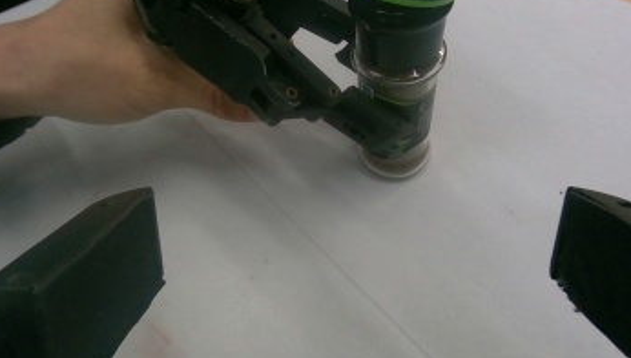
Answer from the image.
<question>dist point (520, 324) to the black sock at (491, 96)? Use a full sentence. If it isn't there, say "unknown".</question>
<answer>unknown</answer>
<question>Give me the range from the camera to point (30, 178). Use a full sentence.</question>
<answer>As far as I can tell, point (30, 178) is 26.4 cm from the camera.</answer>
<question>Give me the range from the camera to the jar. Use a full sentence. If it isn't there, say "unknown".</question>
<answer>The estimated depth of the jar from the camera is 16.5 cm.</answer>
